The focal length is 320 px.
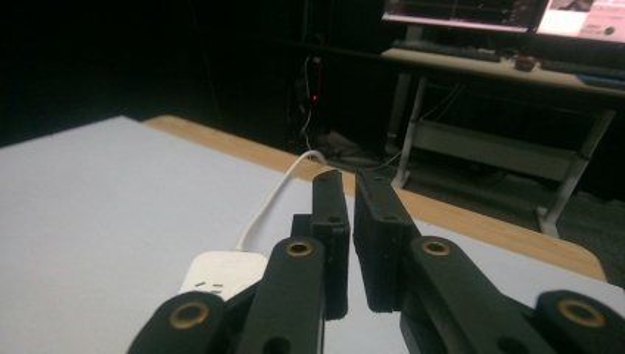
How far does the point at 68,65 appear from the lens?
1151mm

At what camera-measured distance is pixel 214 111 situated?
1.689 metres

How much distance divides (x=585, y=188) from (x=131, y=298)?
2.343 m

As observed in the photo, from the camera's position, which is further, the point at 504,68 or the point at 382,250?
the point at 504,68

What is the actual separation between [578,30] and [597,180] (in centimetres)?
98.4

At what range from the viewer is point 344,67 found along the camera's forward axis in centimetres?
212.7

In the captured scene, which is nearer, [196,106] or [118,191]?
[118,191]

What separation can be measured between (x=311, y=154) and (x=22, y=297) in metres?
0.384

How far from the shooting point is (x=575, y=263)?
398 millimetres

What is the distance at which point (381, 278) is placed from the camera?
7.8cm

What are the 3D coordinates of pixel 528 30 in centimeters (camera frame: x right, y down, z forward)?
(91.2, -61.8, 134.1)

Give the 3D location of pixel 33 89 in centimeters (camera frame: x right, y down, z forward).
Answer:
(-94.7, -29.7, 107.9)

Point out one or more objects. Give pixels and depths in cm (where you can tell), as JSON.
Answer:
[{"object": "power strip", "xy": [220, 275], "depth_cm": 27.5}, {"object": "cord", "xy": [274, 193]}]

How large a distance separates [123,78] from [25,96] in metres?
0.359

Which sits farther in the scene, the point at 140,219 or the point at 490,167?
the point at 490,167

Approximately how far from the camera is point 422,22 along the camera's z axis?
149.0 centimetres

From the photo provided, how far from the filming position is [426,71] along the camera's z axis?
3.468ft

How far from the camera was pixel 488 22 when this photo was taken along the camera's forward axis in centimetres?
139.0
